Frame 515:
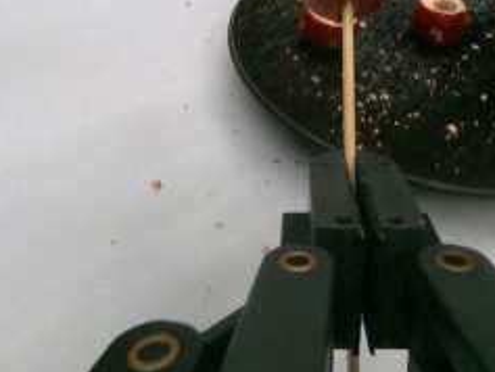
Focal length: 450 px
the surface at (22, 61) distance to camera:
0.241 metres
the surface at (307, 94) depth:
0.199 metres
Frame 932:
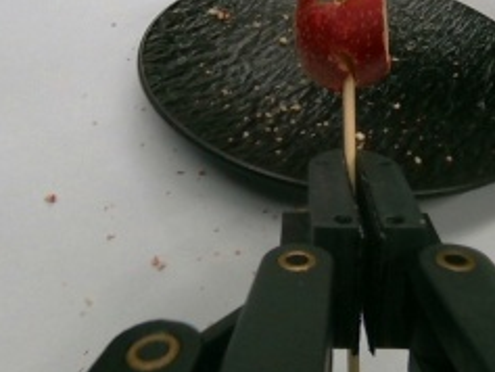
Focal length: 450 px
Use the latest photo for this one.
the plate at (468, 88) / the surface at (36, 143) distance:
0.212 metres
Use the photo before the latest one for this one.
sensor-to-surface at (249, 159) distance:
0.196 metres
